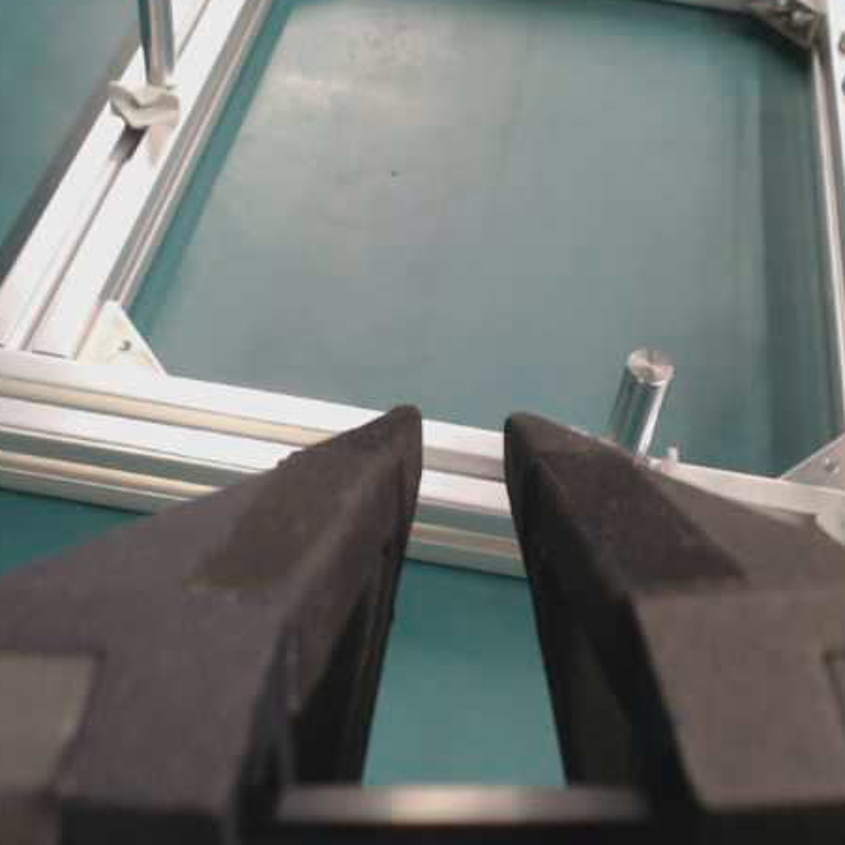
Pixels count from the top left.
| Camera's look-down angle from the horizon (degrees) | 50 deg |
